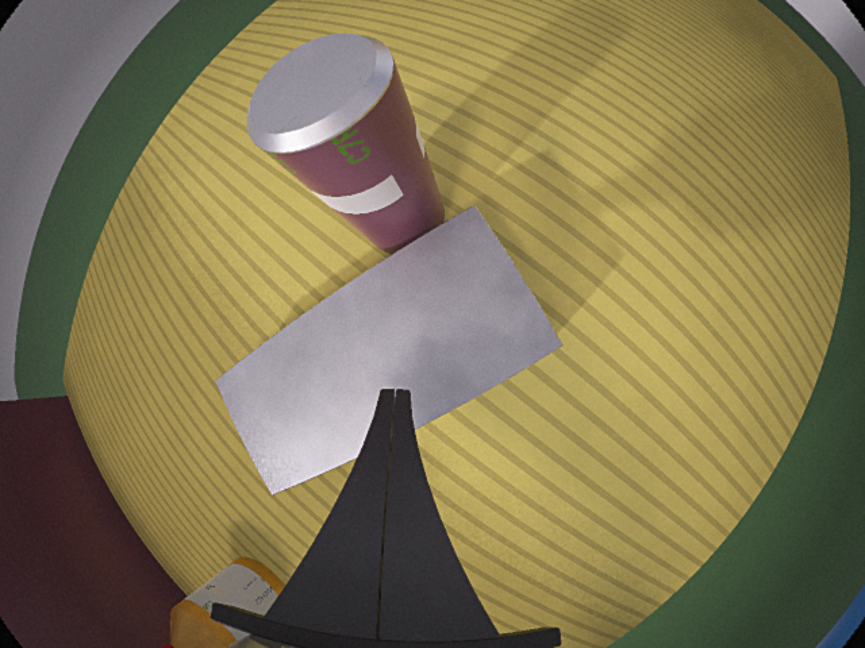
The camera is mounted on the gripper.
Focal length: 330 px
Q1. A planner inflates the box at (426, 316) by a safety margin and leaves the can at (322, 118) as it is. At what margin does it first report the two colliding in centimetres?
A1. about 0.6 centimetres

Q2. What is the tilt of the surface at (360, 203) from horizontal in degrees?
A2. about 90°

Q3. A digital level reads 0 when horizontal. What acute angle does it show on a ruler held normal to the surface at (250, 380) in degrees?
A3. about 90°

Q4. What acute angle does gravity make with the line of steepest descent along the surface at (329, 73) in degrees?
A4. about 90°

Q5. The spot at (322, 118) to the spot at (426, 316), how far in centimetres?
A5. about 10.5 centimetres

